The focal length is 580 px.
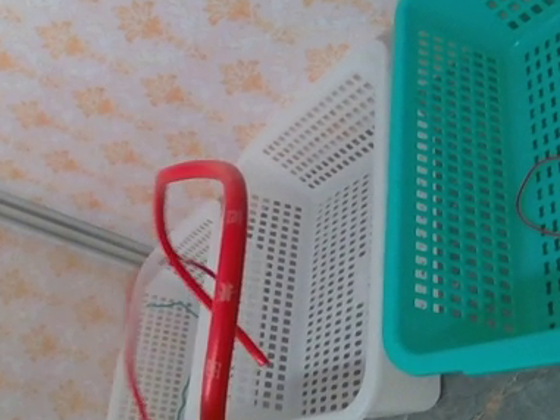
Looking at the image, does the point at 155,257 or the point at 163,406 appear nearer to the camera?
the point at 163,406

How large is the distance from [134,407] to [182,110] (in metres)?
0.415

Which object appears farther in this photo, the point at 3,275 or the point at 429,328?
the point at 3,275

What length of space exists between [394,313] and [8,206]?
68.7 centimetres

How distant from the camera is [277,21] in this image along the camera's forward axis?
576 millimetres

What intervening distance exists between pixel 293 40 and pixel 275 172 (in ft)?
0.539

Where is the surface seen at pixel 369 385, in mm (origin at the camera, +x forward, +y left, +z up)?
(368, -57, -112)

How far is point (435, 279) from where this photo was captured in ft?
1.329

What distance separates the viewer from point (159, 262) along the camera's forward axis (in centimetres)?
86.4

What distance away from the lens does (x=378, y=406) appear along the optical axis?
1.305 ft

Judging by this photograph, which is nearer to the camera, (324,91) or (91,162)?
(324,91)

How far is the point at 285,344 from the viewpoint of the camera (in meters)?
0.621

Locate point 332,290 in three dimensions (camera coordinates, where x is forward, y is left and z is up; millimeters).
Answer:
(614, -55, -85)

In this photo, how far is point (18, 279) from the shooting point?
0.833 meters

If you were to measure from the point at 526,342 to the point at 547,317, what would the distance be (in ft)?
0.418

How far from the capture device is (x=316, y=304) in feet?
2.055

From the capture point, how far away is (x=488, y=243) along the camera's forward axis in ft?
1.428
